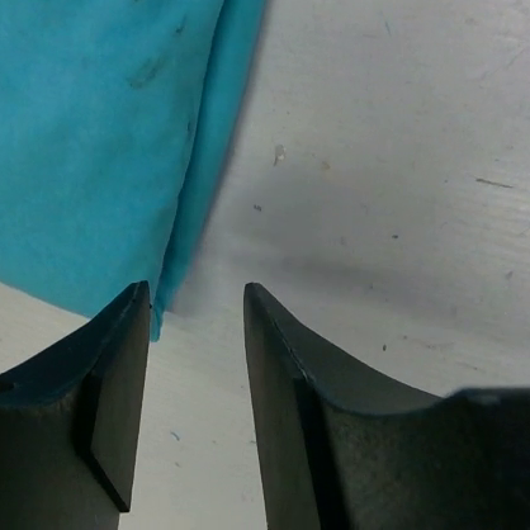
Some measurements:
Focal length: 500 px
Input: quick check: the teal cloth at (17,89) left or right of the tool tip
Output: left
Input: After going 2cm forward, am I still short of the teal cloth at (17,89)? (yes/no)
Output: yes
